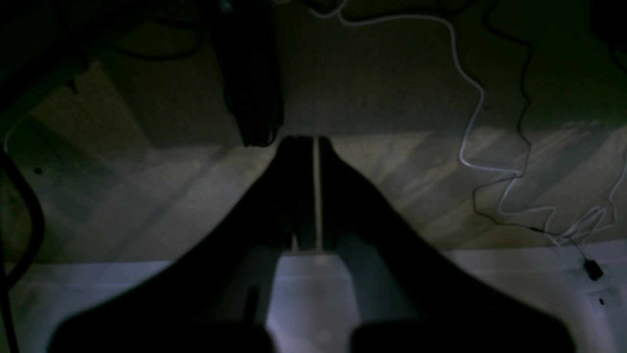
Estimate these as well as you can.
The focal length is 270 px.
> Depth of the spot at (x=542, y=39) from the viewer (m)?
The spot at (x=542, y=39) lies at roughly 0.575 meters from the camera.
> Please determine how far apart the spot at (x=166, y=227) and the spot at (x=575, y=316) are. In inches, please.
The real-world distance between the spot at (x=166, y=227) and the spot at (x=575, y=316) is approximately 65.5 inches.
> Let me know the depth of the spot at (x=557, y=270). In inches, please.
The depth of the spot at (x=557, y=270) is 45.5 inches.
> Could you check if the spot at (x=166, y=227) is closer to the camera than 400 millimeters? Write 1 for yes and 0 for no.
0
